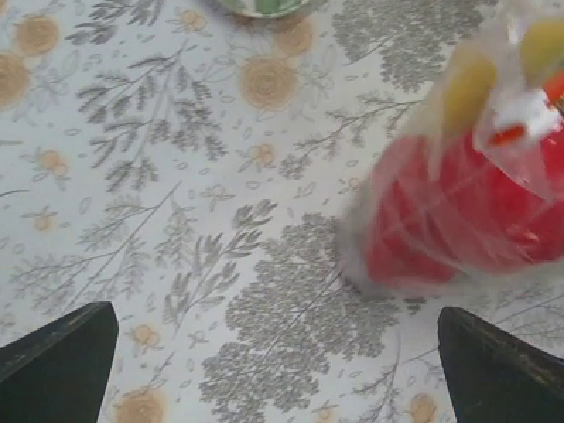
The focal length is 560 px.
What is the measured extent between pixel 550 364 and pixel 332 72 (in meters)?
0.328

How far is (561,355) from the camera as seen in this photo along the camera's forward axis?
38.3 centimetres

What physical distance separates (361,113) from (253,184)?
0.304 feet

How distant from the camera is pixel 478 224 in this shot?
0.239 m

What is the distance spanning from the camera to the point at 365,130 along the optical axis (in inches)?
15.66

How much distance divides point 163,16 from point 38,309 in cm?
21.7

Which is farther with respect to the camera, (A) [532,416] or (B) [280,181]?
(B) [280,181]

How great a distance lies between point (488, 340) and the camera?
0.379 ft

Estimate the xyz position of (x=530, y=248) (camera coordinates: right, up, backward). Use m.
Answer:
(0.104, -0.015, -0.231)

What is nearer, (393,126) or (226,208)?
(226,208)

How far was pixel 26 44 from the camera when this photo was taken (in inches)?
15.08

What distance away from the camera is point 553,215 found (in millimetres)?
222

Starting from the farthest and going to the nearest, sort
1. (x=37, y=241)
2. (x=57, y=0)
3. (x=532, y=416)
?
(x=57, y=0), (x=37, y=241), (x=532, y=416)

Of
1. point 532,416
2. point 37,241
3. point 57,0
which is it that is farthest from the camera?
point 57,0

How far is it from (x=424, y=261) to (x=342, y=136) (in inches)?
5.51

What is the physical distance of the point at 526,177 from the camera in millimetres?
221

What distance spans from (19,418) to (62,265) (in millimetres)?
280

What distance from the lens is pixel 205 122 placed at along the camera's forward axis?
386mm

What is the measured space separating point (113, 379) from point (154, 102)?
7.35 inches

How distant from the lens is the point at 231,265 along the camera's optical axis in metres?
0.369

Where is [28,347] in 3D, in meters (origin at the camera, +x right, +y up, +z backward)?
(-0.050, -0.027, -0.108)

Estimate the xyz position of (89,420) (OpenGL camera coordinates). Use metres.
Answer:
(-0.046, -0.050, -0.130)

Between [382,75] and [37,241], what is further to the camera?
[382,75]
